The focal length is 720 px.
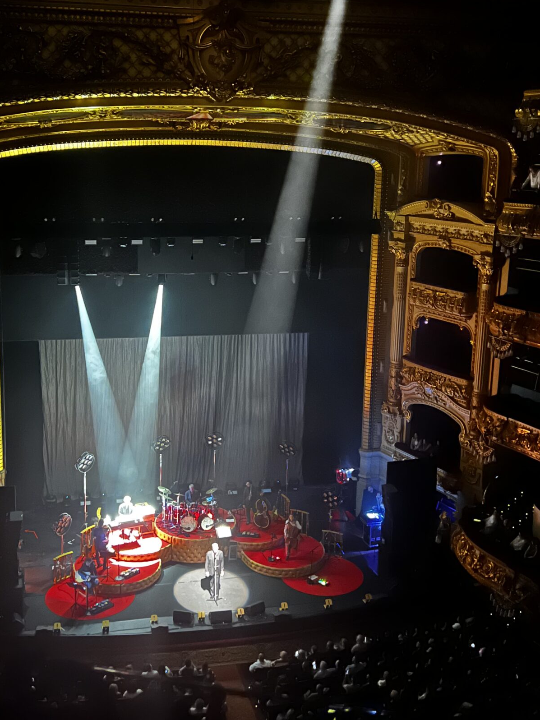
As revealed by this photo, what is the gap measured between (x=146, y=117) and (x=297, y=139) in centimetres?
290

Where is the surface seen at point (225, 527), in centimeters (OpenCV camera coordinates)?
(-80, 297, 1298)

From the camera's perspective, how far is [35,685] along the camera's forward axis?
7.66 m

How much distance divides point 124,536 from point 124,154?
6776 millimetres

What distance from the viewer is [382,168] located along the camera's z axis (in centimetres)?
1344

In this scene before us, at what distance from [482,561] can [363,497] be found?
174 inches

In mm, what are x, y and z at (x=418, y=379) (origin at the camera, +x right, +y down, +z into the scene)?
(2642, 335, 12986)

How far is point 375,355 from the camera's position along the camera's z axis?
14.3m

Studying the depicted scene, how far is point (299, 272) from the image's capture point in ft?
45.9

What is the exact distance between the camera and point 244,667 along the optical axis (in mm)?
9937

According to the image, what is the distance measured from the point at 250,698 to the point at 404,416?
19.8 ft

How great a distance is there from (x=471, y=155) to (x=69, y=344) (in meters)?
8.41

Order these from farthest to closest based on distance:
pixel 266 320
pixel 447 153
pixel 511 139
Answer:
1. pixel 266 320
2. pixel 447 153
3. pixel 511 139

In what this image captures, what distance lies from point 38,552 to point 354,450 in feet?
21.6

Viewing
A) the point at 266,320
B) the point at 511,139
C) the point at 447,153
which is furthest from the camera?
the point at 266,320

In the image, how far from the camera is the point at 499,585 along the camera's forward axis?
9.93m

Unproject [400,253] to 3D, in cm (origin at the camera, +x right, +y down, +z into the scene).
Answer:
(237, -196, 1312)

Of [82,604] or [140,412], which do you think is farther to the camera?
[140,412]

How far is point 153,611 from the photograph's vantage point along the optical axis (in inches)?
436

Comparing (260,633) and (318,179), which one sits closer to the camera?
(260,633)

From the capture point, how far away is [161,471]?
15.5 m

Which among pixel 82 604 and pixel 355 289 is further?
pixel 355 289

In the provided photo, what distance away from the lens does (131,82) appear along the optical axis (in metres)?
8.32
